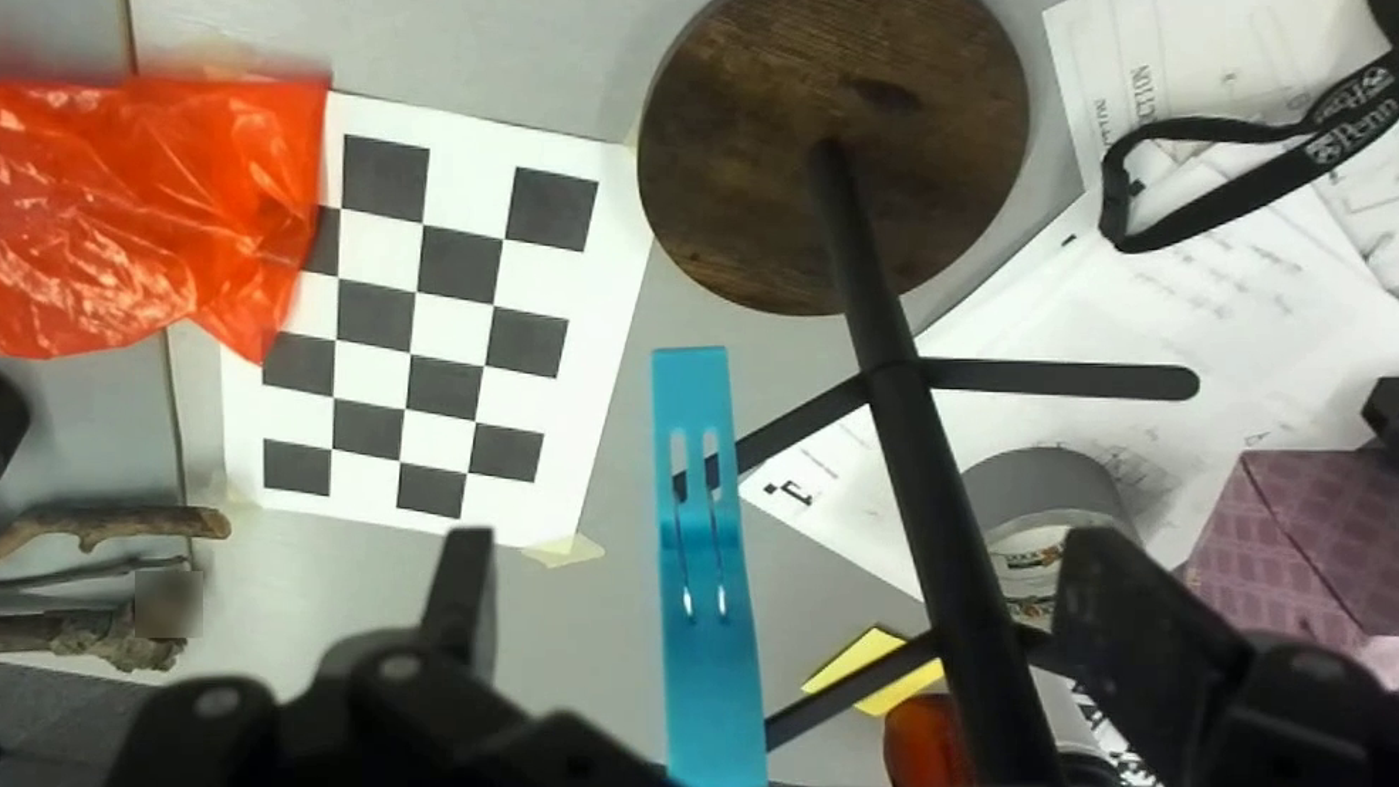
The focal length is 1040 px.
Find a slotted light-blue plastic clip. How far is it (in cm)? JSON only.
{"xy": [713, 681], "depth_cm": 24.5}
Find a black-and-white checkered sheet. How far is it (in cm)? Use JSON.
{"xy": [445, 327], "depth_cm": 55.1}
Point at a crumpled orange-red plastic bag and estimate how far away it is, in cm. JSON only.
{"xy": [100, 215], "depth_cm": 49.3}
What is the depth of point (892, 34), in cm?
42.4
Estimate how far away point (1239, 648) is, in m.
0.122
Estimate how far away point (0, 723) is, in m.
2.247
